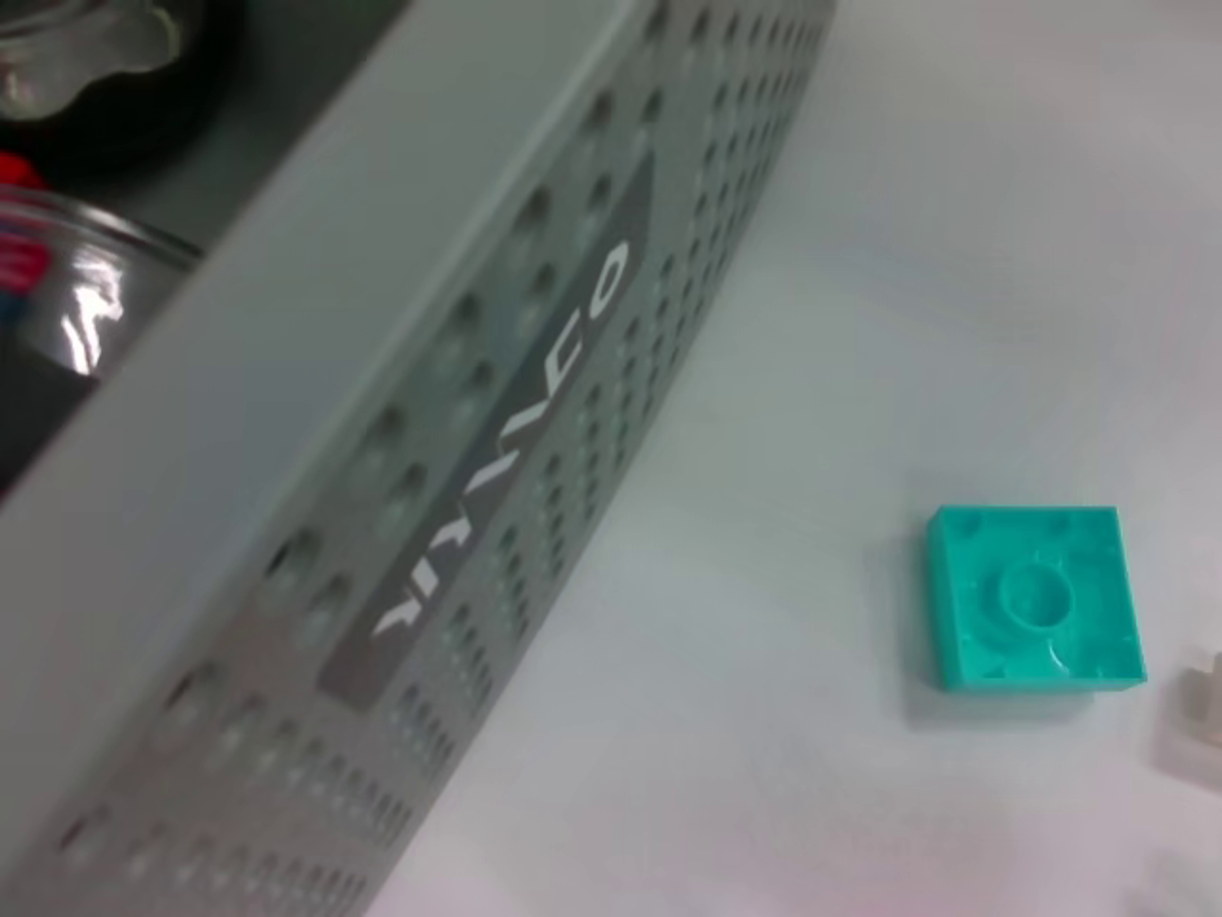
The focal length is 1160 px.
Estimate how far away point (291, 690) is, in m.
0.088
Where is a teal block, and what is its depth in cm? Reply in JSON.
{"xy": [1028, 583], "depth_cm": 20.6}
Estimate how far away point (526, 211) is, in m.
0.083
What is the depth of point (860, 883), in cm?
19.5
